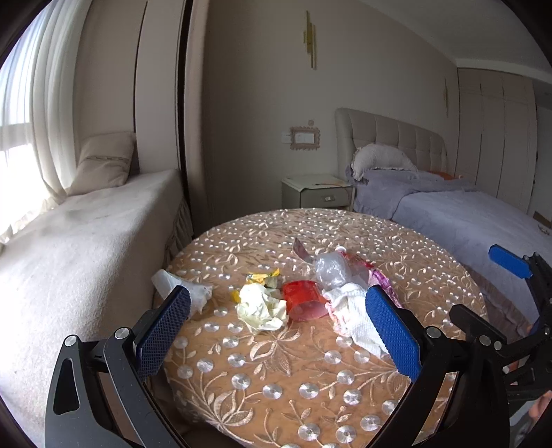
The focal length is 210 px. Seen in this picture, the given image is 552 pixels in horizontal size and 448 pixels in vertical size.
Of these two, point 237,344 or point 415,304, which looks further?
point 415,304

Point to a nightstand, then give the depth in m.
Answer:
(315, 192), 1.490 m

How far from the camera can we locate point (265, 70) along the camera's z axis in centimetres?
135.2

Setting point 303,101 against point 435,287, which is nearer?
point 435,287

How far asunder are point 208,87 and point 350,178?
1.318 meters

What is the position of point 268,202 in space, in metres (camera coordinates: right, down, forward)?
(-0.060, -0.179, 1.800)

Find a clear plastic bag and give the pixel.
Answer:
(331, 265)

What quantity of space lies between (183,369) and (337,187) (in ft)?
4.943

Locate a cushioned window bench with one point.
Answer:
[77,241]

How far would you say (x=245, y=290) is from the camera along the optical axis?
31.2cm

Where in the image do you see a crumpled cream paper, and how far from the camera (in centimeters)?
[260, 307], 28.9 centimeters

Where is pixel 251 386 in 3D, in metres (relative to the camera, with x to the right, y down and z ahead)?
(-0.032, 0.208, 0.216)

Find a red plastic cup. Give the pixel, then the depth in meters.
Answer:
(303, 299), 0.308 meters

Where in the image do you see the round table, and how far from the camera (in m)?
[310,377], 0.228 m

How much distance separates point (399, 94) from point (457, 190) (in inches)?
47.11

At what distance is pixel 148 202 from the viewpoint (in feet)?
1.773

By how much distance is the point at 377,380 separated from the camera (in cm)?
20.8

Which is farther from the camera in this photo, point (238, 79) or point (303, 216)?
point (238, 79)

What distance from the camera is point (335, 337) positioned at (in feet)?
0.951

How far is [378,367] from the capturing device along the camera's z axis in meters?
0.228

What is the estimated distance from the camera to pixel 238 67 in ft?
4.204

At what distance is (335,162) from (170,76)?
1.510 meters

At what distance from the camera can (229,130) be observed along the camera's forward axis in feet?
4.817
